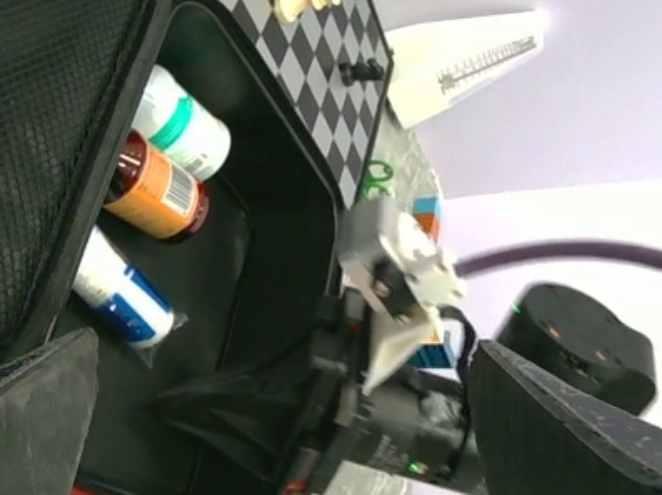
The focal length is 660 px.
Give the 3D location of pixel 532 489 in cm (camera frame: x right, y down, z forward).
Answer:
(3.3, 4.0, 10.6)

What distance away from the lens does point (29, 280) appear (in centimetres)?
22.0

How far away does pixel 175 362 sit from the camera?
0.416m

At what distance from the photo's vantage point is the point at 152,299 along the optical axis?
1.168 ft

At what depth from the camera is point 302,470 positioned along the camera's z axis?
1.063 ft

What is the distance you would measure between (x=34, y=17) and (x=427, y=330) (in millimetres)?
201

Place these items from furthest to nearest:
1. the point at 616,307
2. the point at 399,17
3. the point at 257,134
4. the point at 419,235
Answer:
1. the point at 616,307
2. the point at 399,17
3. the point at 257,134
4. the point at 419,235

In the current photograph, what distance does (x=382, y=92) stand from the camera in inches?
31.09

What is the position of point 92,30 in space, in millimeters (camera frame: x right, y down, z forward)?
(-97, -88, 264)

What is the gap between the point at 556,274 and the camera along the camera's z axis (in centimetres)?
99.0

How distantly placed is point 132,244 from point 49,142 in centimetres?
15.6

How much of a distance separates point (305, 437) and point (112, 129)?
0.170 metres

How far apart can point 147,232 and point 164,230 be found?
1.1cm

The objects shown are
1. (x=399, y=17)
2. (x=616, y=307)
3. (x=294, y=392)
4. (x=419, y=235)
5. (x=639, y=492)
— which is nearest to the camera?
(x=639, y=492)

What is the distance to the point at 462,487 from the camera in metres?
0.332

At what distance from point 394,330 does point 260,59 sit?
0.189 m

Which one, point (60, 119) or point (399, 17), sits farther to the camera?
point (399, 17)

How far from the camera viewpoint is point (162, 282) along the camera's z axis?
1.347 ft

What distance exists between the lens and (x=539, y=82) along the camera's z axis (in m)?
0.897

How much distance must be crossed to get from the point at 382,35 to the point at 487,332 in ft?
1.499

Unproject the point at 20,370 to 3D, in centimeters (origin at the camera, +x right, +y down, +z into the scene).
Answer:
(-5.5, 2.2, 11.3)

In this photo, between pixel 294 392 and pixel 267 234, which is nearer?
pixel 294 392

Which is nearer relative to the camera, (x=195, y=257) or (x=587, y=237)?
(x=195, y=257)
